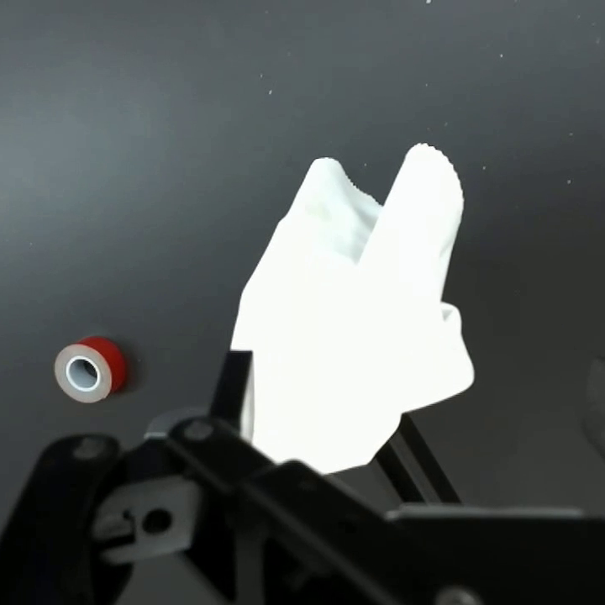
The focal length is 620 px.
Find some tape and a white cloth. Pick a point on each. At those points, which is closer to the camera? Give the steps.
Tape: at (90, 362), depth ≈ 53.1 cm
White cloth: at (348, 328), depth ≈ 21.9 cm
Comparison: 21.9 < 53.1
Answer: white cloth
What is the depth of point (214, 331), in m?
0.504
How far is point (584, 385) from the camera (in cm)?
45.7
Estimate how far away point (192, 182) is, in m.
0.473
